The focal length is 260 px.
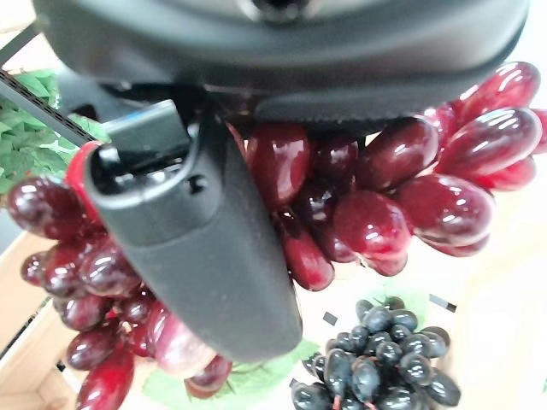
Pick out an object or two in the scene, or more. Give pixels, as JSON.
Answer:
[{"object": "red grapes", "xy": [375, 196]}]

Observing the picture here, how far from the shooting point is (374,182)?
8.5 centimetres

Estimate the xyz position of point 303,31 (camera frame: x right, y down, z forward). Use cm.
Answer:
(0.5, -2.9, 4.1)

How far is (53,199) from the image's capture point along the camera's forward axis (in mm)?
84

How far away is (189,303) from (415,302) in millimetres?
231

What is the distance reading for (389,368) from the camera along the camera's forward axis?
18.8 centimetres

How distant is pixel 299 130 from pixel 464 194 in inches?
1.99

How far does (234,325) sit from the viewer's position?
0.248 ft

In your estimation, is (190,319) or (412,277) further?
(412,277)

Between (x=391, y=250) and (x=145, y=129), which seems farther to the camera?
(x=391, y=250)

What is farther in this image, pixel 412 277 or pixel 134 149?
pixel 412 277

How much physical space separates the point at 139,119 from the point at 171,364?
72 mm

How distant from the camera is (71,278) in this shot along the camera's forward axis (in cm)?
8.8

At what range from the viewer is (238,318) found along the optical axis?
0.074 m

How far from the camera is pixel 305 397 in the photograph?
0.211 metres

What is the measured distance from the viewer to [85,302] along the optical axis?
9.2 cm

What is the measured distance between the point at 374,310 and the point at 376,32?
236 millimetres

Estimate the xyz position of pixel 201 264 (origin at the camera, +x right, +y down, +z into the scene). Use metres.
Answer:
(-0.017, 0.012, 0.060)
